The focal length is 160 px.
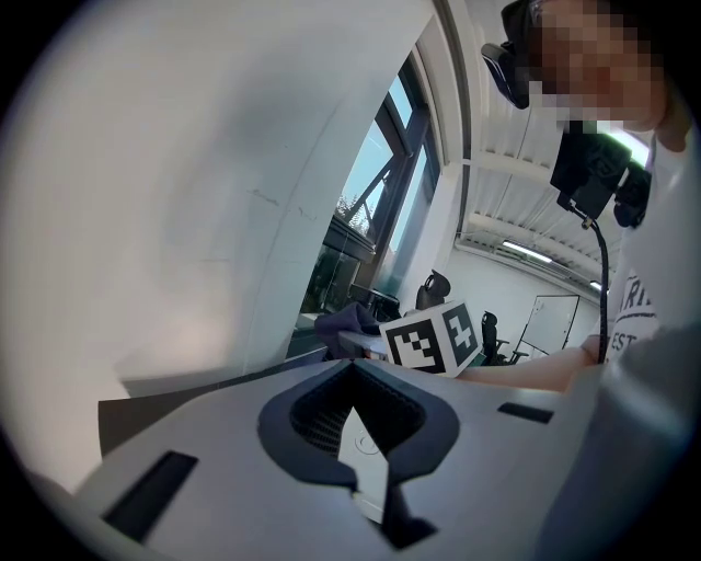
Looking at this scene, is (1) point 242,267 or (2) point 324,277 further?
(2) point 324,277

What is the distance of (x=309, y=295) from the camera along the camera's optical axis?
103.8 cm

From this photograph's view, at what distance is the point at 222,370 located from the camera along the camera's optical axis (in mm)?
214

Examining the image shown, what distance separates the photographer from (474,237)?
355.0 cm

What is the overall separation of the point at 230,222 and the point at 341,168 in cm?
21.9

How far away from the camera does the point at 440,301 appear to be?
47.78 inches

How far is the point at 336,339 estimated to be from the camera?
27.7cm

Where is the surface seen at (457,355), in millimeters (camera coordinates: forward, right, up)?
(130, 99, -71)

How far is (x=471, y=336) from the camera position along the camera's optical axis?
0.496 ft

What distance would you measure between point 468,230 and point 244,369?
461.7 cm

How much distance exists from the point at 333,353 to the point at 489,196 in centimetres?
344.3

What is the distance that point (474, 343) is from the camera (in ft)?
0.49

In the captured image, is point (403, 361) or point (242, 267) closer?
point (403, 361)

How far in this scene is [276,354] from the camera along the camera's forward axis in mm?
305

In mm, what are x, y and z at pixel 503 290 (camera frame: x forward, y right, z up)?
(3135, 3667, -288)

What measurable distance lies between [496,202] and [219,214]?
11.891 ft

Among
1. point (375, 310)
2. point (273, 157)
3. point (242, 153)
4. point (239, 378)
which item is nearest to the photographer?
point (242, 153)
